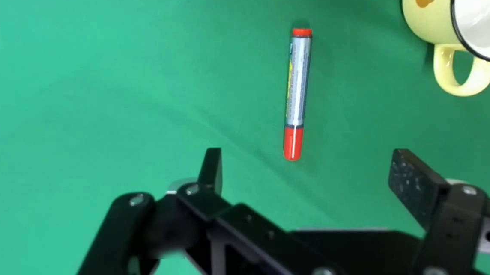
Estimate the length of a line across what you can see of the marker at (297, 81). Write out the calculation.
Real span ≈ 13.0 cm
Edge pixels: (290, 160), (302, 28)
Span in pixels = √((302 − 290)² + (160 − 28)²) = 133 px
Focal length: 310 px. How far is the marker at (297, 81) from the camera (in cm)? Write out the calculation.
Depth = focal length × real span ÷ span in pixels = 310 × 13.0 ÷ 133 = 30.3 cm
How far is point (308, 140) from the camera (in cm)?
32.8
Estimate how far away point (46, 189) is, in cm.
34.4
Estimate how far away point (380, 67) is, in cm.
30.2
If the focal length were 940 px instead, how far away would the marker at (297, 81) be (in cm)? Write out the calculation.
Depth = focal length × real span ÷ span in pixels = 940 × 13.0 ÷ 133 = 91.9 cm
